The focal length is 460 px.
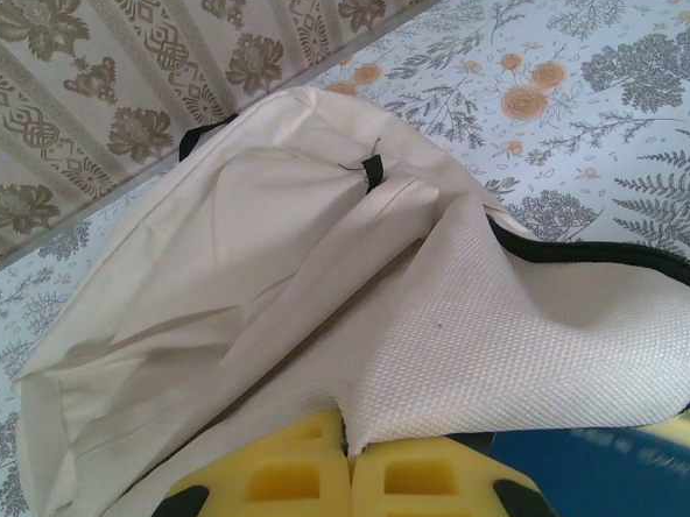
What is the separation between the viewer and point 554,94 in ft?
1.374

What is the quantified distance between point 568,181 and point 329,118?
0.204 m

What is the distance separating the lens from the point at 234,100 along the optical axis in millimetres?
498

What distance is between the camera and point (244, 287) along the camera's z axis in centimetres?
33.7

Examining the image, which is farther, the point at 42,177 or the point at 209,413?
the point at 42,177

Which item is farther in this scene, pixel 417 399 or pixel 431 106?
pixel 431 106

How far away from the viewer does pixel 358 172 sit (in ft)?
1.147

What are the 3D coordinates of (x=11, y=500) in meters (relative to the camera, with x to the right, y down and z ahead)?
(-0.259, 0.187, 0.344)

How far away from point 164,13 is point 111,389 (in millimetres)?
319

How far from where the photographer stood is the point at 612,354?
0.249ft

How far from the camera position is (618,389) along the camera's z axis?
0.075 meters

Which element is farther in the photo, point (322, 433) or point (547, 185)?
point (547, 185)

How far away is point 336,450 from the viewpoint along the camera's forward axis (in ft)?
0.240

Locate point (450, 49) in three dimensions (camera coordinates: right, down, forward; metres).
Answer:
(0.109, -0.215, 0.469)

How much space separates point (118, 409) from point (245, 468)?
0.972 ft

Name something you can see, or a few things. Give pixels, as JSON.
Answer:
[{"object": "navy book", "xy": [624, 487]}]

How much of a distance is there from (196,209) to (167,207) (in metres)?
0.022

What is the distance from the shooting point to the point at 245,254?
0.337 m
